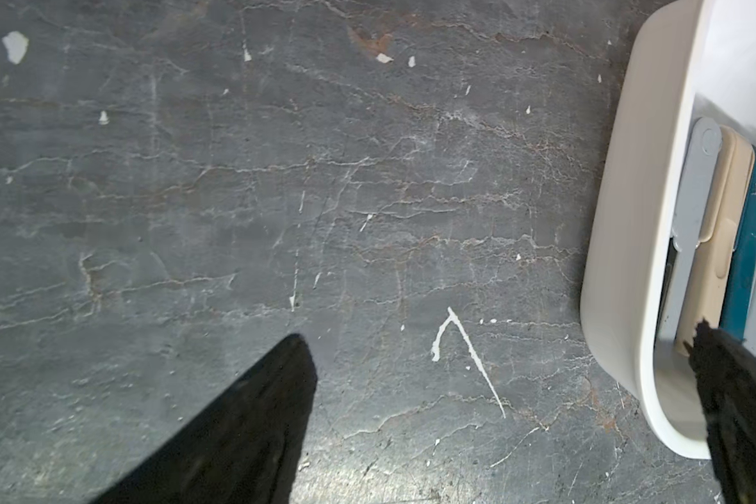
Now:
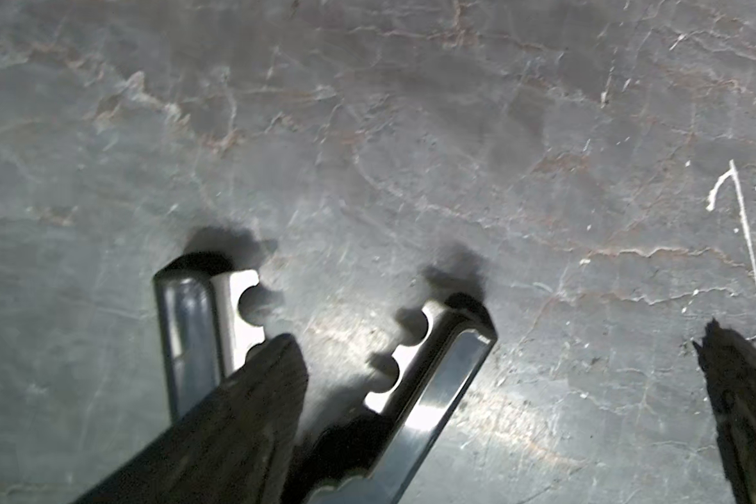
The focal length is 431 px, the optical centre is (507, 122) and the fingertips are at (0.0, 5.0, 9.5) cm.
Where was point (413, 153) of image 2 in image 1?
[53, 444]
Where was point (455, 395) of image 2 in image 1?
out of view
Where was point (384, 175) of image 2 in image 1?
[16, 481]
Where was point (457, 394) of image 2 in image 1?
out of view
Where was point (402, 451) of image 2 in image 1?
out of view
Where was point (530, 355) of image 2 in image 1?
out of view
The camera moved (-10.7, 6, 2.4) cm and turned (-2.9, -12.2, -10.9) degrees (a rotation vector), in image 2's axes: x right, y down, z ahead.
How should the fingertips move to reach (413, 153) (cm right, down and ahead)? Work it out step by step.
Match in image 1: (53, 444)
Lens distortion: small
With the camera's turn undone = (53, 444) rotated by (2.9, 12.2, 10.9) degrees = (184, 295)
Shift in x = 184 - 413 = -229 px
Pixels from centre = 184 - 507 = -323 px
Depth = (focal length * move right - pixels from centre * move ahead) / shift = (431 * (-10.7) - (-323) * 2.4) / (-229) = (-4611.7 - (-775.2)) / (-229) = -3836.5 / (-229) = 16.8 cm
Right of the camera = (x - centre x) * depth / focal length = (413 - 507) * 16.8 / 431 = -3.7 cm
Down from the camera = (y - centre y) * depth / focal length = (153 - 122) * 16.8 / 431 = 1.2 cm
Offset = (right, down, depth) - fingertips = (-3.7, 1.2, 16.8) - (0.0, 5.0, 9.5) = (-3.7, -3.8, 7.3) cm
Between the fingers? no
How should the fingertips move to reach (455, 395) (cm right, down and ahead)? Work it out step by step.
Match in image 1: out of view, so can't triangulate
Depth ≈ 15.3 cm
Right of the camera ≈ -1.8 cm
Down from the camera ≈ 9.1 cm
Offset = (right, down, depth) - fingertips = (-1.8, 9.1, 15.3) - (0.0, 5.0, 9.5) = (-1.8, 4.1, 5.8) cm
Between the fingers? no
